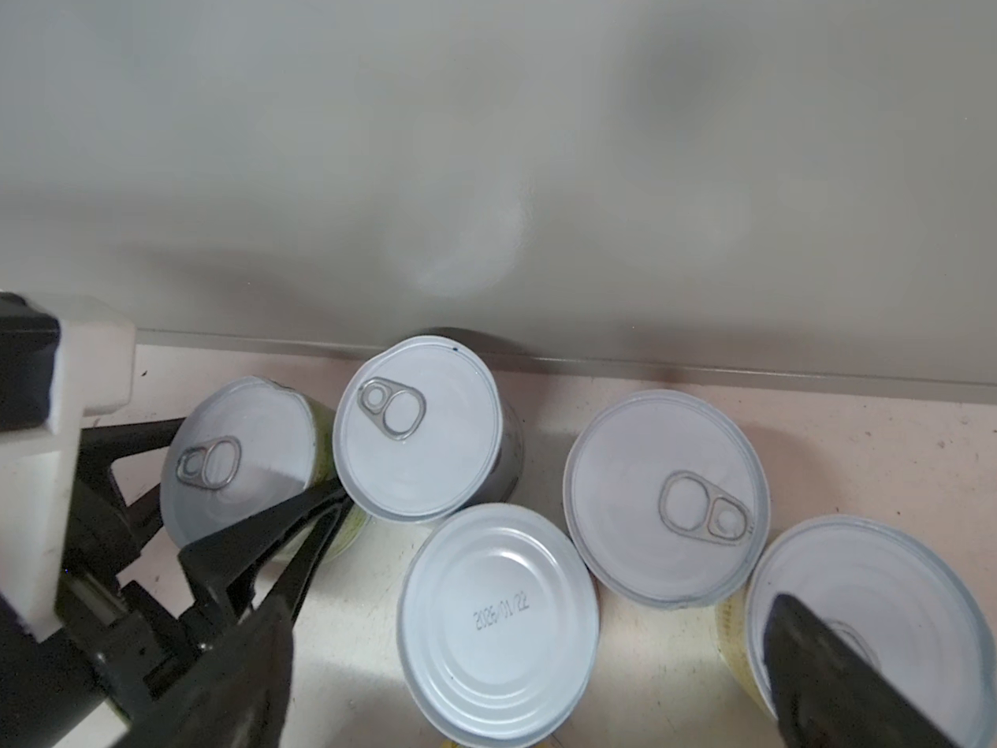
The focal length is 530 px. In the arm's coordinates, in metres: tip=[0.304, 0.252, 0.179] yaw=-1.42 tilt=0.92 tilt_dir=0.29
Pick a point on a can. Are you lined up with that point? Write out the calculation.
Can: pixel (426, 426)
Spot straight below the gripper: (570, 606)
Gap right in the picture ≈ -0.059 m
Gap up in the picture ≈ 0.066 m
Picture right, in the arm's axes = (cos(yaw), sin(yaw)) = (cos(-1.42), sin(-1.42)) = (0.150, -0.989)
Picture up, in the arm's axes = (-sin(yaw), cos(yaw)) = (0.989, 0.150)
Move = gap right * picture right + gap up * picture up = -0.059 * (0.150, -0.989) + 0.066 * (0.989, 0.150) = (0.056, 0.068) m
Goal = tip + move = (0.304, 0.252) + (0.056, 0.068) = (0.360, 0.320) m
Length of the move = sqrt(0.056^2 + 0.068^2) = 0.088 m
Lined up (within 0.02 m)? 0.088 >= 0.02, so no
